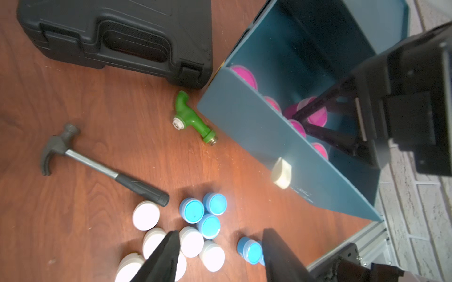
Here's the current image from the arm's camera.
> Need to know: does aligning with the black case at pixel (x=148, y=36) require a leftward move of the jaws?
Yes
> If the gripper were to line up with the hammer handle at pixel (x=148, y=191), would it shift left or right? Tell me briefly.
Left.
> Does the TCP fall short of the black case at pixel (x=148, y=36) after 500 millimeters along its heading?
No
> up or down, tool frame, gripper line to the black case at pixel (x=148, y=36), how far
In mm, please. A rough figure will do. Tell me briefly.
Just 117 millimeters up.
> Would moving the gripper 180 millimeters in its pointing direction leave it still before the hammer handle at pixel (x=148, y=191)?
No
